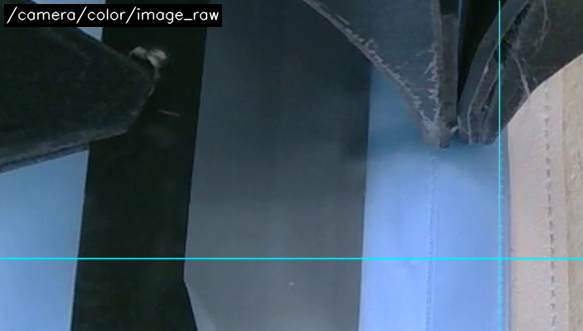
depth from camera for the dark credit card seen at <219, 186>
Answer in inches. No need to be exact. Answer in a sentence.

I'd say 6 in.

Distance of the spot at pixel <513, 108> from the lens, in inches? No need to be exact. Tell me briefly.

5 in, roughly.

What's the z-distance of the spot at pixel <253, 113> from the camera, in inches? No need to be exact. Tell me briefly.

Looks like 6 in.

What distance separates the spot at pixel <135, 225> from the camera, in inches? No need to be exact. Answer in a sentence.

The camera is 6 in from the spot at pixel <135, 225>.

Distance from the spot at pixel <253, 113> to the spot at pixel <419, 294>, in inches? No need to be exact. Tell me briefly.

approx 2 in

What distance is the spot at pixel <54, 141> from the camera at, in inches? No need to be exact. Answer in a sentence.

It's about 5 in away.

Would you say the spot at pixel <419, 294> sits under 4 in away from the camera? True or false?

false

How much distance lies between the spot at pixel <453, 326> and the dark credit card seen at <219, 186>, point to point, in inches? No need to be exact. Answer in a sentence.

It's about 2 in.

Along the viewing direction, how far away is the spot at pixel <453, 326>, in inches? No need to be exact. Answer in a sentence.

It's roughly 6 in from the lens.

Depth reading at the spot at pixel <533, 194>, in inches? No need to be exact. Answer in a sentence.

That's 6 in.

